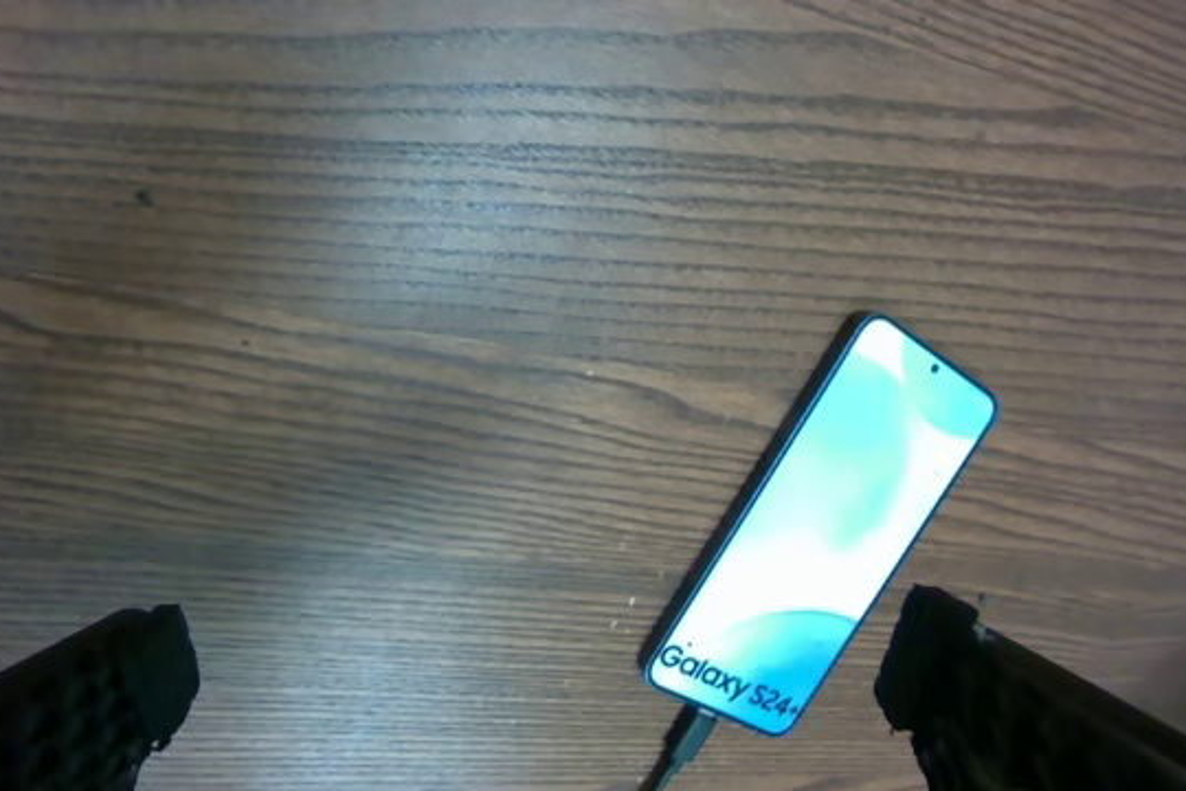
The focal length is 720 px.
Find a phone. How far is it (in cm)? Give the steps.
Location: (894, 414)
Edges: (701, 707), (934, 352)
Span in pixels = sqrt((934 - 701)^2 + (707 - 352)^2) = 425 px
Actual span ≈ 15.5 cm
Distance from the camera = focal length * actual span / span in pixels = 720 * 15.5 / 425 = 26.3 cm
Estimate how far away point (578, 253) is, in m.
0.22
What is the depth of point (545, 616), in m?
0.25
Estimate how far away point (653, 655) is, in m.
0.26
